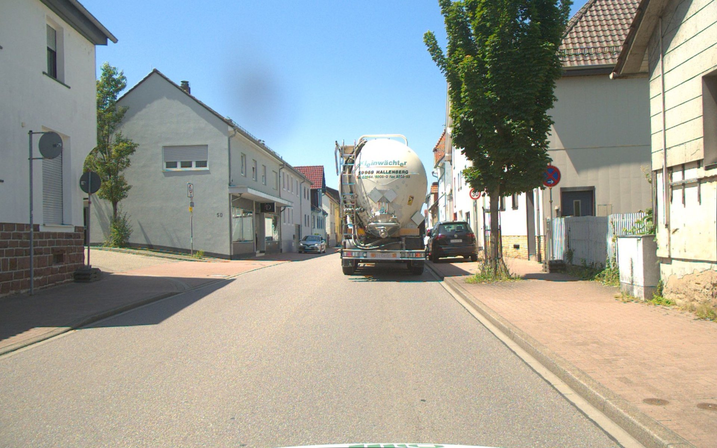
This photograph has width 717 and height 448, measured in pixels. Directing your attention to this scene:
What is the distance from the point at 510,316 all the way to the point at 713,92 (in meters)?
4.14

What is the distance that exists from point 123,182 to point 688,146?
27.0 m

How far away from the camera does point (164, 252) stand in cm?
2986

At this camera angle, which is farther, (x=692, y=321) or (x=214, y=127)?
(x=214, y=127)

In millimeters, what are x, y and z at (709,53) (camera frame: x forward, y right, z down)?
(8313, 4755, -2191)

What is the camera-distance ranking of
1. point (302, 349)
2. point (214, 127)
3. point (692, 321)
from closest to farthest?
point (302, 349) → point (692, 321) → point (214, 127)

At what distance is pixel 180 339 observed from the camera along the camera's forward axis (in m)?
8.53

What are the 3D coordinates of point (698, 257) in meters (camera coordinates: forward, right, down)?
(8.79, 4.88, 0.51)

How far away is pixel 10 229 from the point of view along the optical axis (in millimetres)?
13242

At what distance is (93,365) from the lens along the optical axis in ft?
22.8

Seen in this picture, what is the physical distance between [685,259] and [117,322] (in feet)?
30.2

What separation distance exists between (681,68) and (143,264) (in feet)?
68.7

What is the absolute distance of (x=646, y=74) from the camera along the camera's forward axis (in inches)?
418

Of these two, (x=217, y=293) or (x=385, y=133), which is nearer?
(x=217, y=293)

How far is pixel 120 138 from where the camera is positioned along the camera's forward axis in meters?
30.1

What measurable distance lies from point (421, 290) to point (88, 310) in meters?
6.99

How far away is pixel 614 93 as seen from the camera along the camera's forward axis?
2076 centimetres

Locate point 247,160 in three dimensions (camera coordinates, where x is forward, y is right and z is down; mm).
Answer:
(36084, -7020, -3411)

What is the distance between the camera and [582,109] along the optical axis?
20492mm

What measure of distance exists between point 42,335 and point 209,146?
2351cm

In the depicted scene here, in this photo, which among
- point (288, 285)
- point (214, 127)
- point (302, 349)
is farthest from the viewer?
point (214, 127)

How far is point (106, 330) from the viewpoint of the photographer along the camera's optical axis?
31.6 feet

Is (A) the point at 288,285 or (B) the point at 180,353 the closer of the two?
(B) the point at 180,353
